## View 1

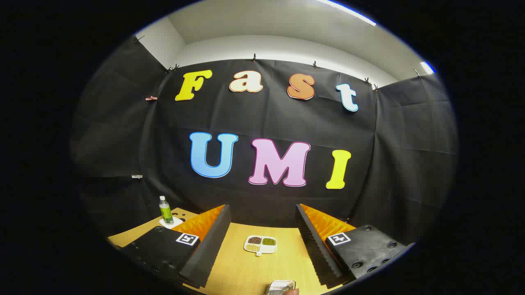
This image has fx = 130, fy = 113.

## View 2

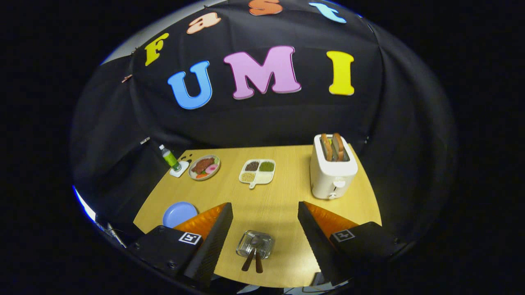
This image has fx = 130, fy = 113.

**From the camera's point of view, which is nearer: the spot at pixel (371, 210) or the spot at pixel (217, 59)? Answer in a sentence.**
Measured from the camera, the closer of the spot at pixel (371, 210) and the spot at pixel (217, 59) is the spot at pixel (371, 210).

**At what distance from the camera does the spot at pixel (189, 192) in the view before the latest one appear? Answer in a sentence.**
The camera is separated from the spot at pixel (189, 192) in the view before the latest one by 799 mm.

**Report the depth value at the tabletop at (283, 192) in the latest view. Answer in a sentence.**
The depth at the tabletop at (283, 192) in the latest view is 468 mm.

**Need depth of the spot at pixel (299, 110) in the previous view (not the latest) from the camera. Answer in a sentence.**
The distance between the lens and the spot at pixel (299, 110) in the previous view (not the latest) is 758 mm.

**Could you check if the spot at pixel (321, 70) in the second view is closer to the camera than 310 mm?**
No.

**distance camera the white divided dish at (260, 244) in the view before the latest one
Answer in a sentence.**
The range from the camera to the white divided dish at (260, 244) in the view before the latest one is 508 mm.

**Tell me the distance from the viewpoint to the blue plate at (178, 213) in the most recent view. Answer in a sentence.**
The distance from the camera to the blue plate at (178, 213) in the most recent view is 438 mm.

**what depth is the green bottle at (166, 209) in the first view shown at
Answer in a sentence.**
The z-distance from the camera to the green bottle at (166, 209) in the first view shown is 530 mm.

